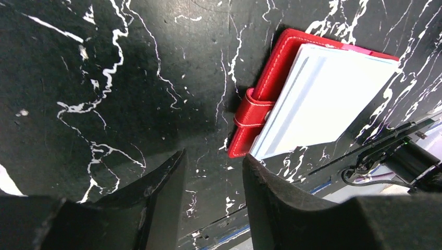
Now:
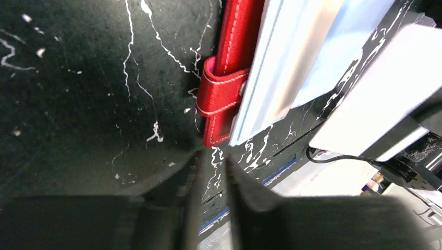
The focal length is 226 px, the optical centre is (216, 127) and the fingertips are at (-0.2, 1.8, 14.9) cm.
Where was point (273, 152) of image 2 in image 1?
[308, 171]
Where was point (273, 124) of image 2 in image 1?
[308, 146]
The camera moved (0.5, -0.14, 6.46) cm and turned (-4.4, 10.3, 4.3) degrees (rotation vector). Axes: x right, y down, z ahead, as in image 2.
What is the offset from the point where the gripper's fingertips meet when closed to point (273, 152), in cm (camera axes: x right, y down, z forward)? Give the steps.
Same point in image 1: (308, 171)
Lens distortion: small
Without the rotation = (308, 171) rotated by (4.4, -10.3, -4.3) degrees = (265, 146)
Shift in x = 265 - 273 = -8 px, too small to triangulate
Estimated depth ≈ 26.1 cm
Right of the camera = (x - centre x) * depth / focal length = (273 - 216) * 26.1 / 226 = 6.6 cm
Down from the camera = (y - centre y) * depth / focal length = (152 - 127) * 26.1 / 226 = 2.9 cm
Offset = (right, down, depth) - fingertips = (6.6, 2.9, 26.1) - (-0.2, 1.8, 14.9) = (6.8, 1.1, 11.2) cm
Between the fingers? no
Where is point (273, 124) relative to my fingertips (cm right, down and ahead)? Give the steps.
Same point in image 1: (308, 146)
Lens distortion: small
Without the rotation = (308, 146) rotated by (4.4, -10.3, -4.3) degrees = (264, 123)
Shift in x = 264 - 273 = -9 px, too small to triangulate
Estimated depth ≈ 20.3 cm
Right of the camera = (x - centre x) * depth / focal length = (273 - 216) * 20.3 / 226 = 5.1 cm
Down from the camera = (y - centre y) * depth / focal length = (124 - 127) * 20.3 / 226 = -0.3 cm
Offset = (right, down, depth) - fingertips = (5.1, -0.3, 20.3) - (-0.2, 1.8, 14.9) = (5.3, -2.1, 5.4) cm
Between the fingers? no
